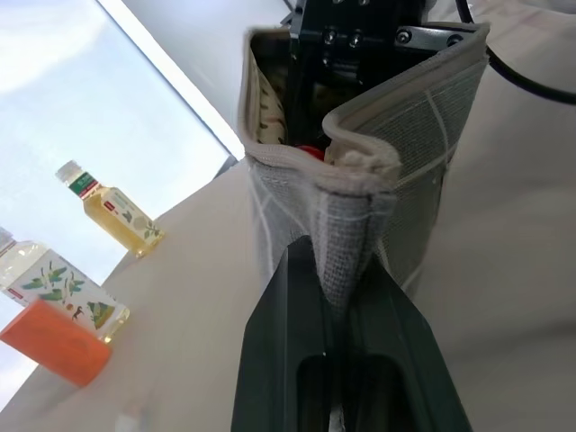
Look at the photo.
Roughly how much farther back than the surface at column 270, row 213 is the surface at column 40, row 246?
Around 30.7 centimetres deeper.

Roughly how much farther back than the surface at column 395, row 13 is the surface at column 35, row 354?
Around 23.1 centimetres deeper.

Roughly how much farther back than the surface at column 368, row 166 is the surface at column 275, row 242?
Around 4.8 centimetres deeper.

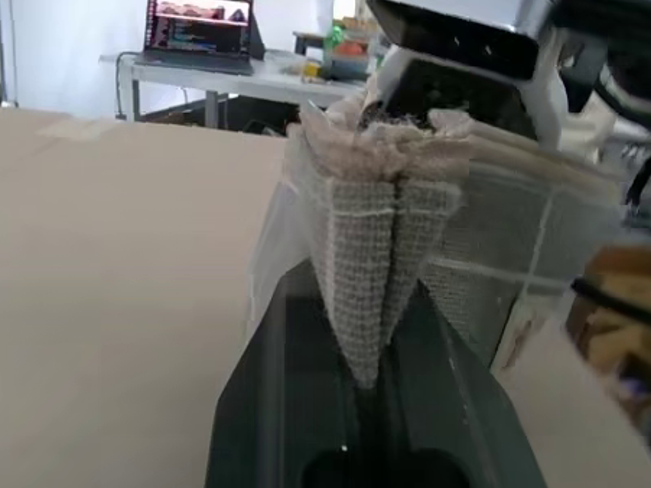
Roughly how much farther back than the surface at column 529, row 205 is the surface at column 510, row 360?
Around 3.0 centimetres deeper.

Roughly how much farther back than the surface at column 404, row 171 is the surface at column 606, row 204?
Around 6.0 centimetres deeper.

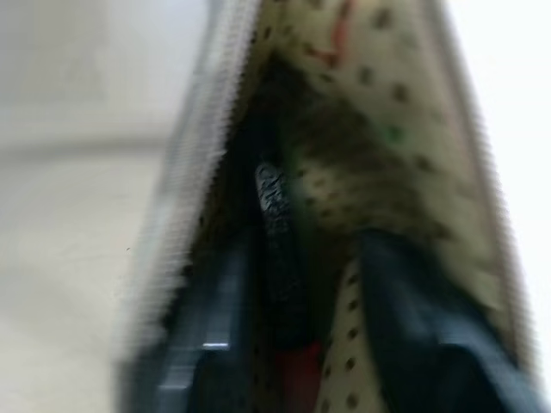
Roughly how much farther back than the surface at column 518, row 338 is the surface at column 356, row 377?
Around 2.2 centimetres deeper.

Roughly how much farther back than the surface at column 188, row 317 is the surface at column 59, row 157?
Around 7.9 centimetres deeper.

